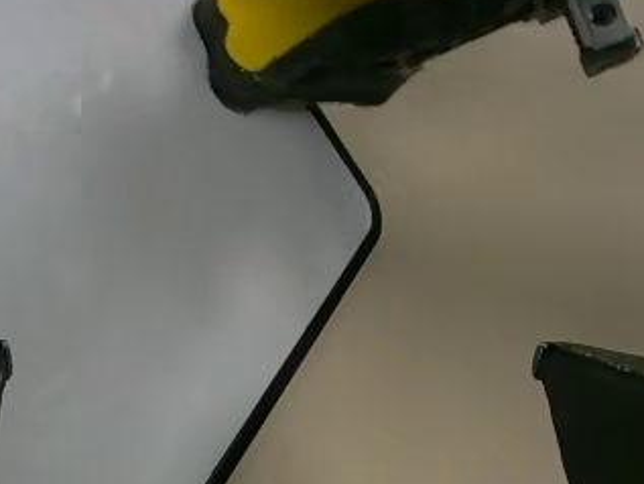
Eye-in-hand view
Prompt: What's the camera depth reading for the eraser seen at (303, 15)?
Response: 22.0 centimetres.

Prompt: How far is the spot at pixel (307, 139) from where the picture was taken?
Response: 26.9 centimetres.

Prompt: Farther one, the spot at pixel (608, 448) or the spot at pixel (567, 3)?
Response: The spot at pixel (567, 3).

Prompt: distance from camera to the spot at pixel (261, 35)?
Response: 21.0 centimetres.

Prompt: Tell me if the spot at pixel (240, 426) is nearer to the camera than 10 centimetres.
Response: Nope.

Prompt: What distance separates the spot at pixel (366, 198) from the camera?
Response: 29.2 centimetres.

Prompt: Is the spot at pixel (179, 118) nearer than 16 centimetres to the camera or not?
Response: Nope.

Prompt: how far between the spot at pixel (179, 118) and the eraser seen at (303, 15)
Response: 4.4 centimetres.

